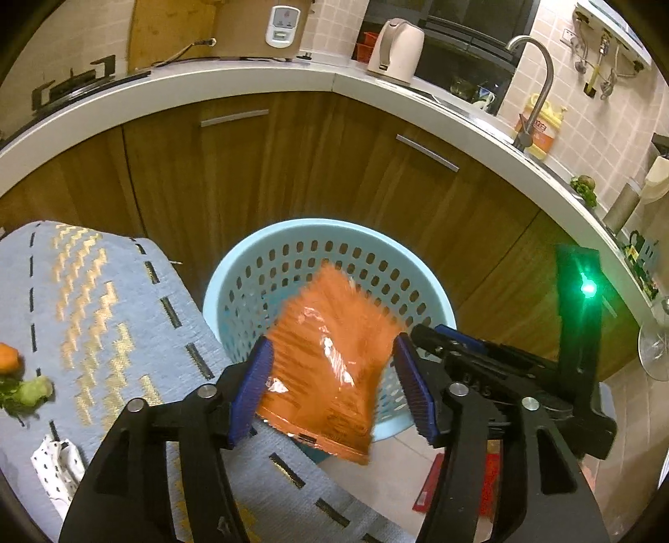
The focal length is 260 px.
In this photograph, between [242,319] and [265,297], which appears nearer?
[242,319]

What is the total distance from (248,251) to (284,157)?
1.180 feet

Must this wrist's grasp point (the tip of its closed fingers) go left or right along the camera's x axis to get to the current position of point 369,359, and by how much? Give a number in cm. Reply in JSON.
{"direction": "right", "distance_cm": 2.0}

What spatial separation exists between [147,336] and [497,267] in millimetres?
577

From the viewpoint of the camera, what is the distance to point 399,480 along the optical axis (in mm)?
643

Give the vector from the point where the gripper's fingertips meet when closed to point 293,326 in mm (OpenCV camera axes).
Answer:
(-23, -8, 9)

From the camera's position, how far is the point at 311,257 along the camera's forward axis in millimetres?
368

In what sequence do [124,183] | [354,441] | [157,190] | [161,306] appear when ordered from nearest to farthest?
1. [354,441]
2. [161,306]
3. [124,183]
4. [157,190]

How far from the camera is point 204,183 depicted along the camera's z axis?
41.5 centimetres

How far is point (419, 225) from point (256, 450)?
537 mm

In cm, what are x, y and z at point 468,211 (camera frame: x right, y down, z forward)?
(26.8, -13.1, 45.3)

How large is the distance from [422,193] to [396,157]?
9.6cm

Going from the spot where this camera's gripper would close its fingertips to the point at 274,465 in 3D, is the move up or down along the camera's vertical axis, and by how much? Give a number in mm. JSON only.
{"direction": "down", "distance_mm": 66}

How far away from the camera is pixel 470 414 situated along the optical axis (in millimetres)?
61

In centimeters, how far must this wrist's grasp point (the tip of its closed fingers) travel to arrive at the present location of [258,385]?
4.8

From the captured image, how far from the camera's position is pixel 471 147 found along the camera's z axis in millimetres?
374

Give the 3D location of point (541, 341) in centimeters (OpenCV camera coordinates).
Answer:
(50.0, 15.6, 46.0)

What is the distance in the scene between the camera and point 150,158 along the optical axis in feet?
0.937

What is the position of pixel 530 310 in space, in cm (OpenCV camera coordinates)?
(44.2, 7.4, 45.4)

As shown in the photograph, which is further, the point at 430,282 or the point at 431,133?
the point at 431,133

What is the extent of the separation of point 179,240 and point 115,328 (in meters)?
0.383

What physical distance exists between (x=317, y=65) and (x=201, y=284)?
0.664 m

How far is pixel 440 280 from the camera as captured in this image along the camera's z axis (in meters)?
0.581

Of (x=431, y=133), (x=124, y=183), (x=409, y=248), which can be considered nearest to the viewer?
(x=124, y=183)

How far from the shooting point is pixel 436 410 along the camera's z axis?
0.068 meters

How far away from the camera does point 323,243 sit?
35.1 centimetres
